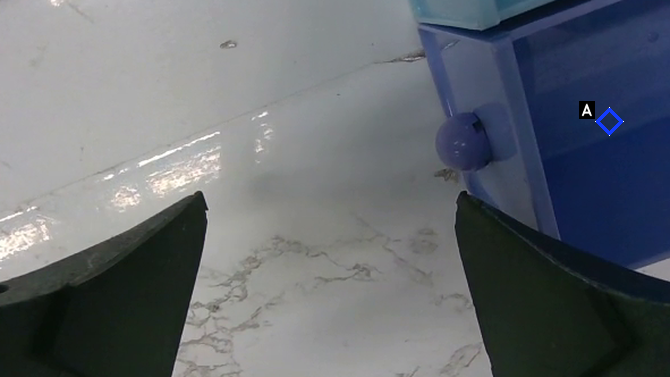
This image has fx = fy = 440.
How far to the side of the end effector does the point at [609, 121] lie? right by 0.114 m
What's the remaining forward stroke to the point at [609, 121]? approx. 0.041 m
